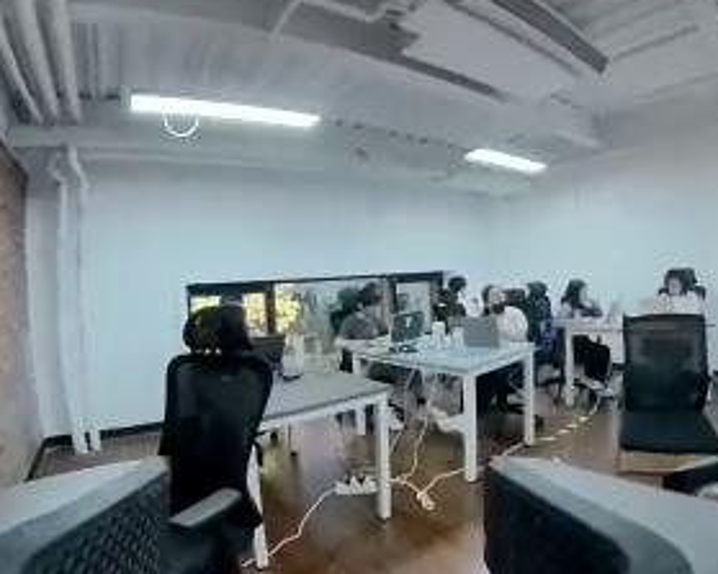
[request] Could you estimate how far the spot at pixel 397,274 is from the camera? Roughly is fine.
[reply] 4.81 m
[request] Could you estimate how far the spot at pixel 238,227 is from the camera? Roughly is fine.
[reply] 3.61 m
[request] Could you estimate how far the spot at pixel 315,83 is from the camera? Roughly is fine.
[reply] 3.00 m
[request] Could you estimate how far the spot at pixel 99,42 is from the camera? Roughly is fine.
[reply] 1.95 m
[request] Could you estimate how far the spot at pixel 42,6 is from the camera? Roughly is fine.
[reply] 1.24 m
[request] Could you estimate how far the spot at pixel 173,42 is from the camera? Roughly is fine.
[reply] 2.16 m
